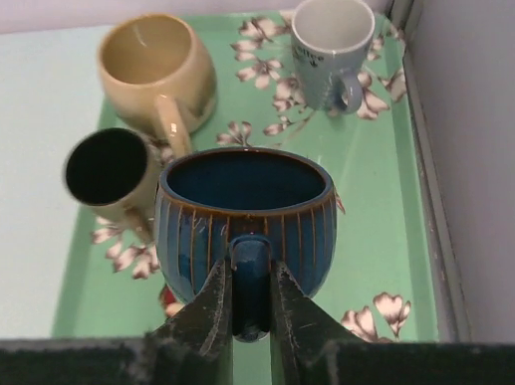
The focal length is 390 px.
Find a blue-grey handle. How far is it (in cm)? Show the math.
Pixel: (350, 88)
Edge pixels: (349, 71), (349, 112)
Span in the image = 112 - 71 = 41 px
Real span ≈ 3.4 cm
Distance = focal length * real span / span in the image = 390 * 3.4 / 41 = 32.3 cm
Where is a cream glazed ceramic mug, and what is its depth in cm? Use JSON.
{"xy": [155, 66], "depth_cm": 37.2}
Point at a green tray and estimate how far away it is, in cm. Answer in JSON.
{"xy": [377, 289], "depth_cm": 32.1}
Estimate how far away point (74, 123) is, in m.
0.416
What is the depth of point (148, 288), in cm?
33.8
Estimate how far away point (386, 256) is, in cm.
33.1
